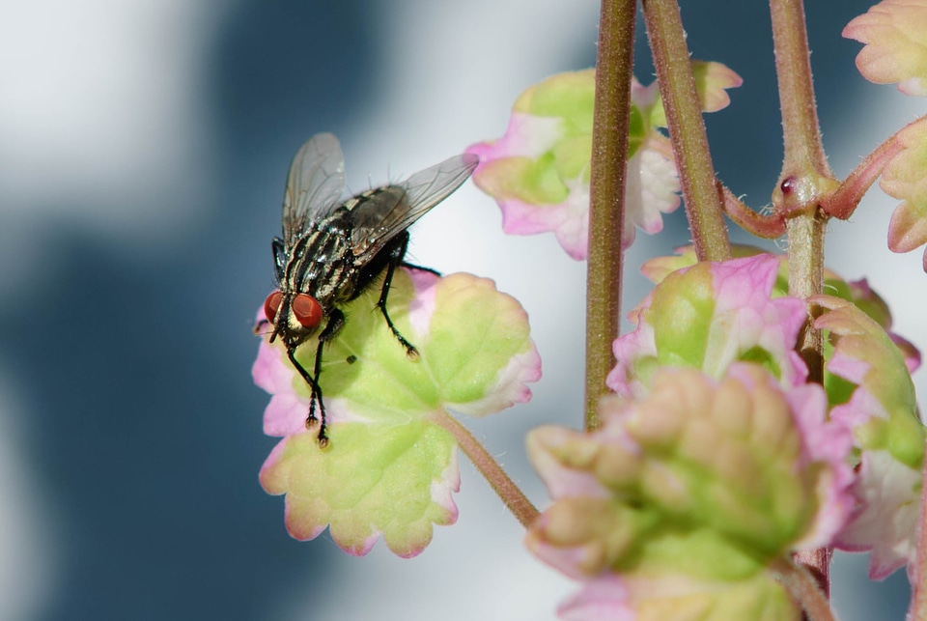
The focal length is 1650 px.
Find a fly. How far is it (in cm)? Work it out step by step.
Pixel: (342, 249)
Edge pixels: (307, 426), (446, 159)
Size in the image = √((446 - 307)² + (426 - 159)²) = 301 px
Real size ≈ 1.5 cm
Distance = focal length × real size / size in the image = 1650 × 1.5 / 301 = 8.2 cm
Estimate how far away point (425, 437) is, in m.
0.07
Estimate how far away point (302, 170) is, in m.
0.09
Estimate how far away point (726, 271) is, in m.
0.06
